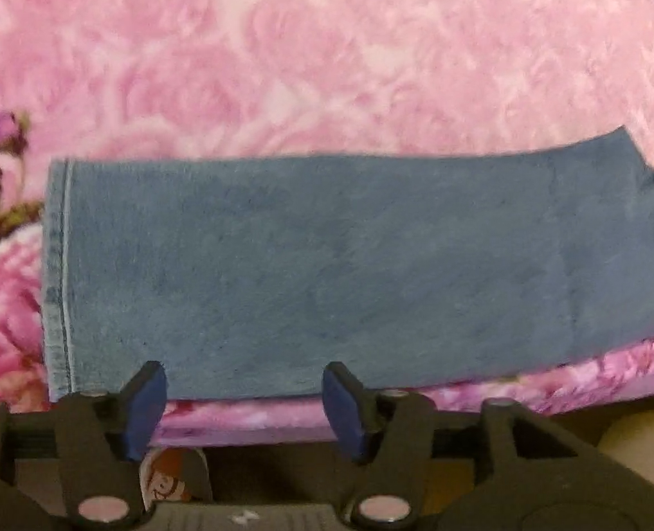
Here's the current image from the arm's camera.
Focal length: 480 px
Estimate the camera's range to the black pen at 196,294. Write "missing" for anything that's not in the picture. missing
Pixel 376,398 is how far from the camera? Close to 107 millimeters.
If I'm looking through this camera, how far away is the pink blanket at 190,7? Write "missing" for anything that's not in the picture. It's 403 millimeters away.
